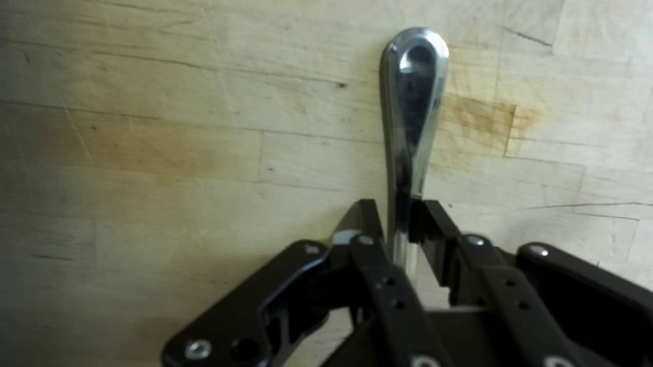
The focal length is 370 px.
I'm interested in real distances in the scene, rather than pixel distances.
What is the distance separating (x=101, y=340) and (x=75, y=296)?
0.081ft

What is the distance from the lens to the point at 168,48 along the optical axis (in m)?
0.151

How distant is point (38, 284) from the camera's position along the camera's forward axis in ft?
0.554

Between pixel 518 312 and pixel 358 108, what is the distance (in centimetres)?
10.3

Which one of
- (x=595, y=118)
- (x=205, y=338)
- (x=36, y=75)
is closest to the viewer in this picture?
(x=205, y=338)

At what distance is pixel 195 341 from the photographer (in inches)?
3.25

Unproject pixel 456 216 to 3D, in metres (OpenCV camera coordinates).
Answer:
(0.060, 0.015, 0.177)

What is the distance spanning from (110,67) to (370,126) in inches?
4.30

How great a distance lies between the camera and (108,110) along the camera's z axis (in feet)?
0.508

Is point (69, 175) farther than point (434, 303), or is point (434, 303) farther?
point (434, 303)

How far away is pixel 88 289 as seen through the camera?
171 millimetres

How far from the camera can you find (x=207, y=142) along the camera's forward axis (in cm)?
16.1

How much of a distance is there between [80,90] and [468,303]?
165mm

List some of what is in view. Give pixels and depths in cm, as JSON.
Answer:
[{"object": "knife", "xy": [415, 102], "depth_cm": 15.4}]

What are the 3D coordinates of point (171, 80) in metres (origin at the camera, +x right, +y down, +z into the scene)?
(-0.065, -0.043, 0.154)

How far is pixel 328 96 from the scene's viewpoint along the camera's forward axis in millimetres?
160

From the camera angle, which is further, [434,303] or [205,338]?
[434,303]

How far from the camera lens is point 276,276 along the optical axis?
4.16 inches
